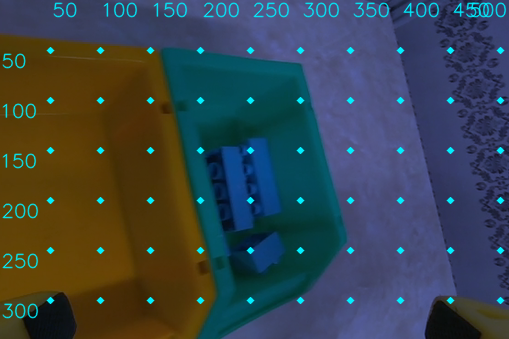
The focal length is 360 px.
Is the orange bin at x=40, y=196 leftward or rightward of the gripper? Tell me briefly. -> Left.
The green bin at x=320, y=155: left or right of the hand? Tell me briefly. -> I'm going with right.
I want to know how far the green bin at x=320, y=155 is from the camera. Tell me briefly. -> Around 26.9 cm.
